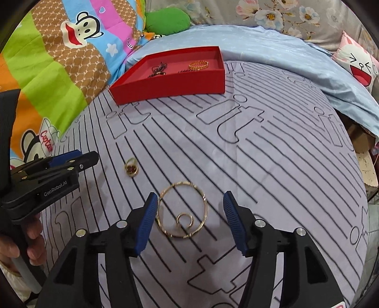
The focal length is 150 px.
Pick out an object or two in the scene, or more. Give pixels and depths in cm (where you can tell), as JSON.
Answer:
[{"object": "red tray", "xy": [170, 89], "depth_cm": 25.6}, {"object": "striped bed sheet", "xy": [260, 166], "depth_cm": 16.0}, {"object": "gold bangle", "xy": [181, 209]}]

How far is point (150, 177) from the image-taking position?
0.576 ft

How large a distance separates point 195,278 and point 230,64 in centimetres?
46.6

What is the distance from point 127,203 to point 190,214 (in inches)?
3.06

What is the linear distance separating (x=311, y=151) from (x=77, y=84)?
59.4 centimetres

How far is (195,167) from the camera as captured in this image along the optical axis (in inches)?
6.85

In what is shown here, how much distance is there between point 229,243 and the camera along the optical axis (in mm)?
120

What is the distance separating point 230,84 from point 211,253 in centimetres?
29.7

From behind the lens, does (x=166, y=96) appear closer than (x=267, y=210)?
No

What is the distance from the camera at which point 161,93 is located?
0.265 m

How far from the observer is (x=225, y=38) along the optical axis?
47.4cm

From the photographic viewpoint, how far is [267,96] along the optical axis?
9.31 inches

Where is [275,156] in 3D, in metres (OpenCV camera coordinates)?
(0.108, -0.004, 0.164)

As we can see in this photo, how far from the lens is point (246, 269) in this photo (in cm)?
10.1

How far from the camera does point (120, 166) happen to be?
194 millimetres

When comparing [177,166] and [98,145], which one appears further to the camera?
[98,145]

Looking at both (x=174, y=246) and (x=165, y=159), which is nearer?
(x=174, y=246)

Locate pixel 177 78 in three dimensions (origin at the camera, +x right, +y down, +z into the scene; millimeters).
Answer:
(-22, -146, 234)
